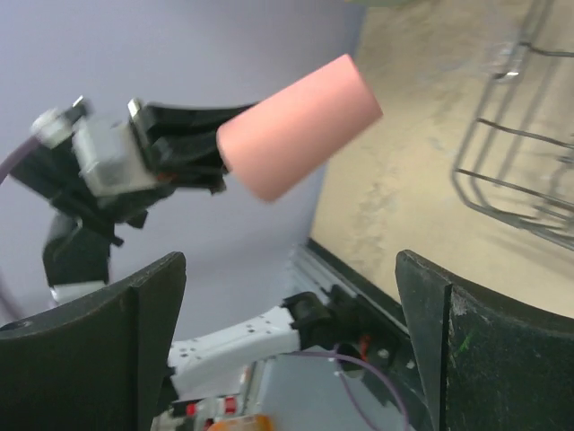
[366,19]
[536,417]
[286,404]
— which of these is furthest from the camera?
[286,404]

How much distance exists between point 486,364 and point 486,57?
52.0cm

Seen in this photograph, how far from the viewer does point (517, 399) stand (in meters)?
0.070

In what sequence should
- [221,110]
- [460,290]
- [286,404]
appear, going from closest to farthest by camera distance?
[460,290]
[221,110]
[286,404]

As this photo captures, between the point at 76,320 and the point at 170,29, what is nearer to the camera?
the point at 76,320

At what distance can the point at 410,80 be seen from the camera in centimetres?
60.0

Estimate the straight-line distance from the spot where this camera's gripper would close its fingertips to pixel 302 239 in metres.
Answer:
0.734

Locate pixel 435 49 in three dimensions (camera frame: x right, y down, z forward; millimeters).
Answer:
(228, -272, 557)

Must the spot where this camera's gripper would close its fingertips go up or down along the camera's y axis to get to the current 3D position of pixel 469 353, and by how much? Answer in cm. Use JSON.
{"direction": "down", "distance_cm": 1.7}

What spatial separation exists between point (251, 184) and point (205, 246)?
518 mm

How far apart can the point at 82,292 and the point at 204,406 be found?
79.9 centimetres

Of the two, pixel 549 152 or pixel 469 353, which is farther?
pixel 549 152

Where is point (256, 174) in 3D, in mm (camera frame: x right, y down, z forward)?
(-30, -38, 294)

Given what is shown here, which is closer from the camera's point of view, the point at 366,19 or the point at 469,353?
the point at 469,353

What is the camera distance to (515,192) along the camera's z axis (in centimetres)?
42.5

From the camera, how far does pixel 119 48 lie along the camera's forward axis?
60.1 cm

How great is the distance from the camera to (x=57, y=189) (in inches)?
12.74

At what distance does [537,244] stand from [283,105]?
333 millimetres

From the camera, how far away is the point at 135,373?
102 millimetres

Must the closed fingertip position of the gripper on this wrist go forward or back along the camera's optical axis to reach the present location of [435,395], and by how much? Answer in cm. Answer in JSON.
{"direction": "back", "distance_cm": 4.1}

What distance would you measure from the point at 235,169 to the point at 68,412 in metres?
0.235

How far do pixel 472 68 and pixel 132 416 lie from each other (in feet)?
1.852

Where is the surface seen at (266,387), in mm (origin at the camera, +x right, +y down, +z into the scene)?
(-71, 454, 953)

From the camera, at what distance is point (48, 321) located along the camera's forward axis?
7.7cm

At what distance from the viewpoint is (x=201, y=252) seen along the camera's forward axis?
0.784 meters

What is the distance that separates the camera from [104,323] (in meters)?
0.085

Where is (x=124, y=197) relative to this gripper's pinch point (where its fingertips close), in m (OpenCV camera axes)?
(-0.159, -0.037, 0.183)
